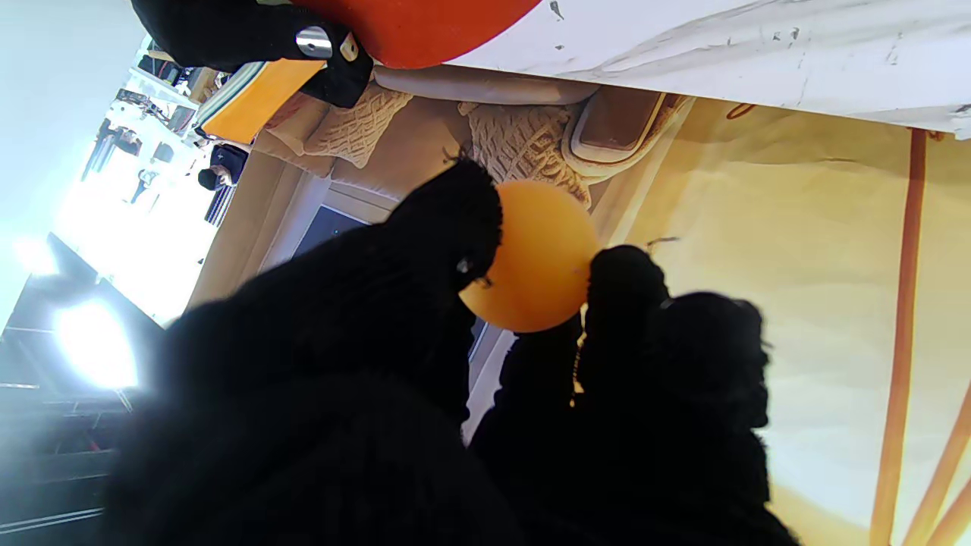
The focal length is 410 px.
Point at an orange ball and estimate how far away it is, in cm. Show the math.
Pixel: (531, 296)
Opposite edges: (511, 330), (560, 189)
Size in pixels = √((560 − 511)² + (330 − 189)²) = 149 px
Actual size ≈ 4.2 cm
Distance from the camera = focal length × actual size ÷ size in pixels = 410 × 4.2 ÷ 149 = 11.6 cm
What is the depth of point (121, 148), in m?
2.75
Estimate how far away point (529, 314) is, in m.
0.12
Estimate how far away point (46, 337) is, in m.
3.62
